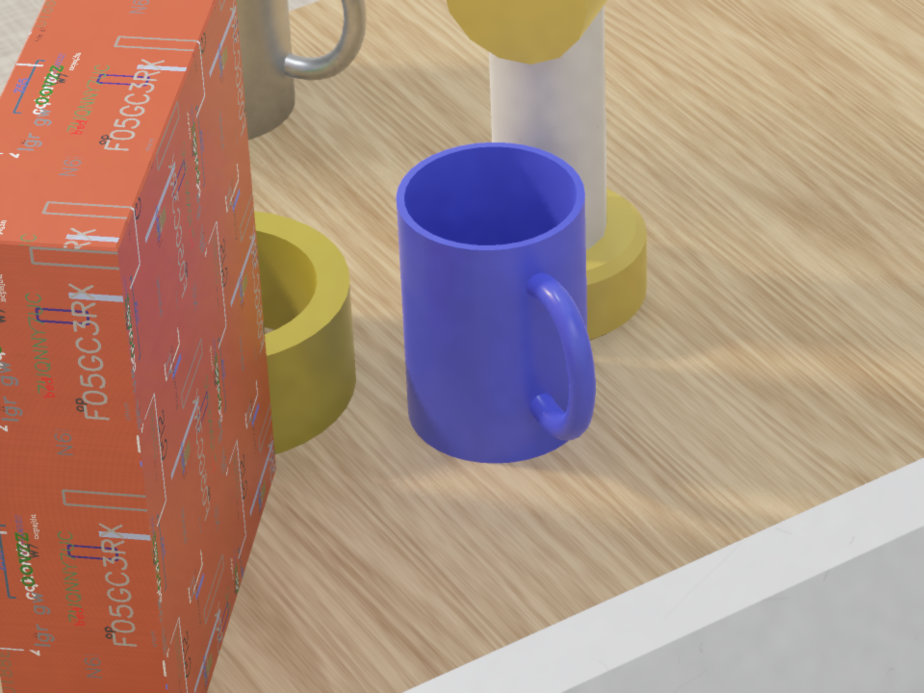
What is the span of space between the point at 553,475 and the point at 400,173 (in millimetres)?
215

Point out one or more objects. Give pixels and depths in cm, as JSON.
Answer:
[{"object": "mug", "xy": [495, 302], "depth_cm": 130.7}]

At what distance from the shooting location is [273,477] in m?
1.351

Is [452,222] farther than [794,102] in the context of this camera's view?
No

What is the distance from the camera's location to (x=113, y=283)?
3.574ft

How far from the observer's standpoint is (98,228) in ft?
3.576

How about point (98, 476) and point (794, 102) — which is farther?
point (794, 102)

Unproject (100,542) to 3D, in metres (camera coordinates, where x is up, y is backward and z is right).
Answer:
(-0.064, -1.156, -0.118)

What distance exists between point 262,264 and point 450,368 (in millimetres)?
115

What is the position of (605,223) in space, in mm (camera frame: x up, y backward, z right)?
(49, -1414, 58)

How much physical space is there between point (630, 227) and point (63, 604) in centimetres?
33.9

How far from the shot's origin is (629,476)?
52.91 inches

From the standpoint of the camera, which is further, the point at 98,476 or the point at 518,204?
the point at 518,204

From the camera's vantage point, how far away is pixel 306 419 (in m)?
1.361

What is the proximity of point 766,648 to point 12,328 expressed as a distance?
36.1cm

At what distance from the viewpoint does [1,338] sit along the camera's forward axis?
3.640 feet

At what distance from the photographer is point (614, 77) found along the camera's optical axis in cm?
156.6

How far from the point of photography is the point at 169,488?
1.174 meters
